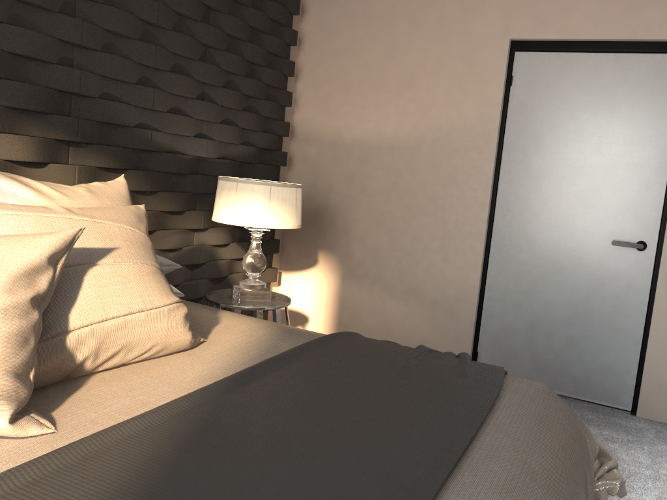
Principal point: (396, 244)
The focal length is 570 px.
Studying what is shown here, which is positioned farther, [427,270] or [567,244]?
[427,270]

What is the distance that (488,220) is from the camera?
3565 millimetres

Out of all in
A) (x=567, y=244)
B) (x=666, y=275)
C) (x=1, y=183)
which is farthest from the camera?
(x=567, y=244)

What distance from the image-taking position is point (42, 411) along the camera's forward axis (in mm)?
1201

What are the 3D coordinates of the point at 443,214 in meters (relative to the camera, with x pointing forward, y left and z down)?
(3.64, -0.30, -0.19)

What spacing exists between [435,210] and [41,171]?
216 cm

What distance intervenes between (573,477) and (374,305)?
252cm

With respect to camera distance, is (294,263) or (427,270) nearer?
(427,270)

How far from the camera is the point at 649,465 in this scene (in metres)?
2.66

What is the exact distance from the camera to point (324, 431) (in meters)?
1.22

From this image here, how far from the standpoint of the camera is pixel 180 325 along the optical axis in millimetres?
1591

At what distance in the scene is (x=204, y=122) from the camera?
3.16m

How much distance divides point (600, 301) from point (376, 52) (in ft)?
6.94

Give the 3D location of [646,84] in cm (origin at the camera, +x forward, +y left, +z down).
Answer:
(320, -140, -89)

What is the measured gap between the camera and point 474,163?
11.6 ft

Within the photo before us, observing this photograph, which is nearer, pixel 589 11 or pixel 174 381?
pixel 174 381

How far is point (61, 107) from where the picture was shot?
236 centimetres

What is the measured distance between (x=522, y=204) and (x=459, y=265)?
55 cm

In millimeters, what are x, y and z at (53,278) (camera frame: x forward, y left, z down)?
(1259, 755, 76)

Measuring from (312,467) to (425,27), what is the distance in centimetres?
314

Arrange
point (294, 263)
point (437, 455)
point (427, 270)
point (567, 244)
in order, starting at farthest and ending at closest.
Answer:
point (294, 263) → point (427, 270) → point (567, 244) → point (437, 455)

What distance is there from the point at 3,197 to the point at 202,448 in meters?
1.07

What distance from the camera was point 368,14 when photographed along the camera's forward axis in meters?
3.77
